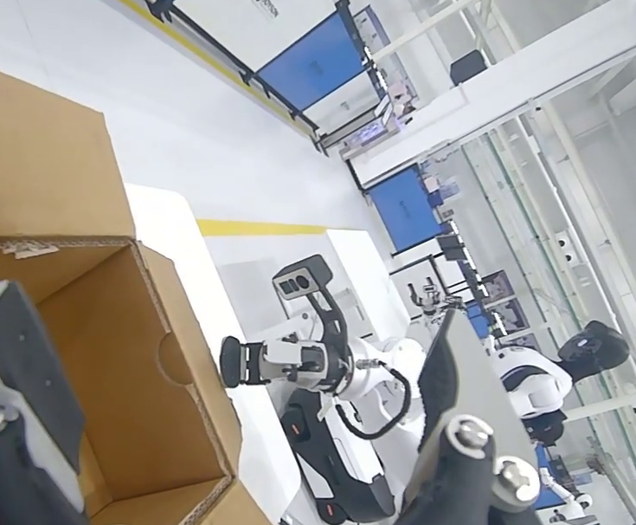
Input: Give an estimate of the distance between the spot at x=462, y=30 and the spot at x=163, y=298.
A: 6.61 m
B: 13.34 m
Output: A
Input: Of the spot at x=440, y=267 and the spot at x=565, y=264, is the latter farther from the camera?
A: Yes
B: No
Output: A
Input: Which of these is closer to the viewer: the spot at x=32, y=52 or the spot at x=438, y=86?
A: the spot at x=32, y=52
B: the spot at x=438, y=86
Output: A
Input: distance camera the spot at x=462, y=30
A: 54.27 m
B: 25.89 m
C: 12.35 m
D: 5.89 m
Output: D
Input: What depth does the camera see the spot at x=319, y=450 at?
A: 3.15 m
B: 1.88 m
Output: B
Input: Is the separation between the spot at x=163, y=298 and the camera under 0.2 m?
A: Yes
B: No
Output: B
Input: How far apart, point to point, are the spot at x=438, y=86 and the spot at x=440, y=267?
A: 3.75 m
B: 5.59 m
Output: A
